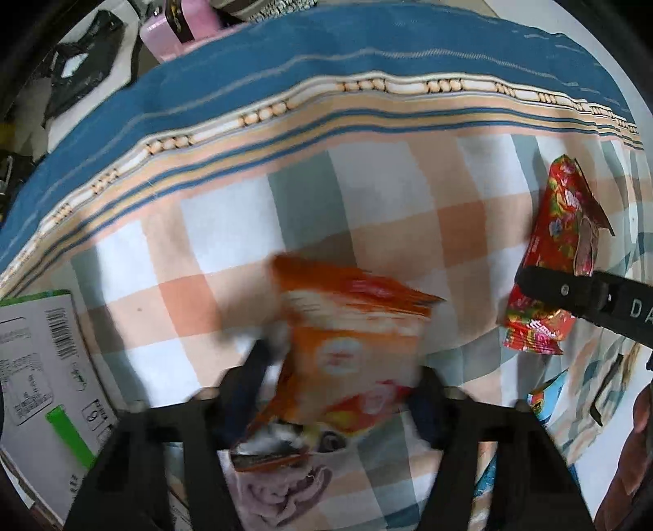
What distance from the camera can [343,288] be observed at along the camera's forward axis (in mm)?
82

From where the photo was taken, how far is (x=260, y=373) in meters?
0.088

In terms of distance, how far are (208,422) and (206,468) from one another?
0.021 meters

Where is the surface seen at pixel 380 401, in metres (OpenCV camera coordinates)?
(0.019, 0.045, 0.082)

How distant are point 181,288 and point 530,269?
166 millimetres

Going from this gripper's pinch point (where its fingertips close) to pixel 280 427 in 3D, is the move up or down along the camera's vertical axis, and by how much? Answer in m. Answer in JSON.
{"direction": "down", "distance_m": 0.024}

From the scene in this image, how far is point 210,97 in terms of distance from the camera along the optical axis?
2.95 inches

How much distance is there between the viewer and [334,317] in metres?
0.079

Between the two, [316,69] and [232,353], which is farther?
[232,353]

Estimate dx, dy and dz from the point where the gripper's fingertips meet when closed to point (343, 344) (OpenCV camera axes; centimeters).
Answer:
(0.5, -1.3, -5.2)

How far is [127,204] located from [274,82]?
8.0cm

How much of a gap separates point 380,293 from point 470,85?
105mm

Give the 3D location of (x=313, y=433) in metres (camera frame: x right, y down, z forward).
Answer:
(-0.005, 0.061, 0.084)

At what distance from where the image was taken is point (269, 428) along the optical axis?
0.086 metres

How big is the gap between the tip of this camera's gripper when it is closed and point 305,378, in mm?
51

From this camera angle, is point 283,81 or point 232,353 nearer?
point 283,81

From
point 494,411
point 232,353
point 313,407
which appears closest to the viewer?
point 494,411

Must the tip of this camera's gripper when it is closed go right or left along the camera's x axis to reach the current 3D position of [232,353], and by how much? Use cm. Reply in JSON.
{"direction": "left", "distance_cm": 4.4}

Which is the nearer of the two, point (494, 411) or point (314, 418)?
point (494, 411)

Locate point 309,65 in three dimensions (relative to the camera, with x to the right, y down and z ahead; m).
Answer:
(-0.007, -0.085, 0.074)

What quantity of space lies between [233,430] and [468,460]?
7.0 centimetres

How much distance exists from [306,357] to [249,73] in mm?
111

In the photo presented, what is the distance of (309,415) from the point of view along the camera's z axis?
8.2 cm

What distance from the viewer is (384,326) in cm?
8.1

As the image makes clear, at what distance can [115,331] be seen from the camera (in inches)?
3.71

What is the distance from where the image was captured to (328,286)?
0.082 meters

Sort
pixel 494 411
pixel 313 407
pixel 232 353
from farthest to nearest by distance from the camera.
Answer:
pixel 232 353 > pixel 313 407 > pixel 494 411
